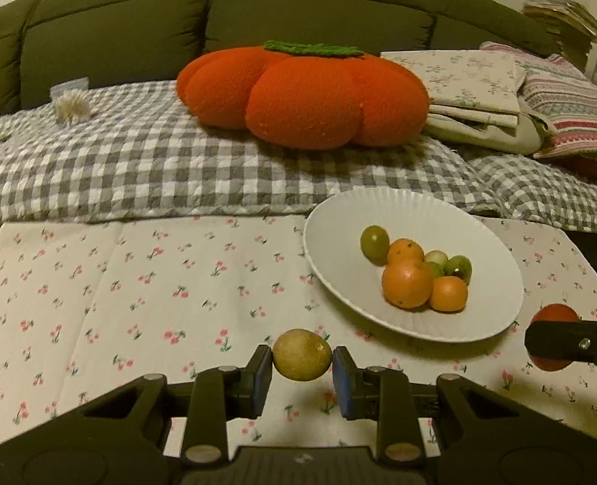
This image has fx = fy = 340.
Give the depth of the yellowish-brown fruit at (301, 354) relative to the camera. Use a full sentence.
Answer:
Relative to the camera, the yellowish-brown fruit at (301, 354) sits at a depth of 0.144 metres.
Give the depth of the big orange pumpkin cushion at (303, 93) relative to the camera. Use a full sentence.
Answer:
Relative to the camera, the big orange pumpkin cushion at (303, 93) sits at a depth of 0.343 metres.
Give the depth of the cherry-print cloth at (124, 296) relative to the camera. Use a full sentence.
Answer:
Relative to the camera, the cherry-print cloth at (124, 296) sits at a depth of 0.274 metres.
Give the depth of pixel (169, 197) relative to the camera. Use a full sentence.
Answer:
Relative to the camera, pixel (169, 197) sits at a depth of 0.356 metres.
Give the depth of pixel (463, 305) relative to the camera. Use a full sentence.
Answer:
Relative to the camera, pixel (463, 305) sits at a depth of 0.258 metres.
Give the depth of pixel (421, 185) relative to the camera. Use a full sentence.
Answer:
Relative to the camera, pixel (421, 185) sits at a depth of 0.409 metres.
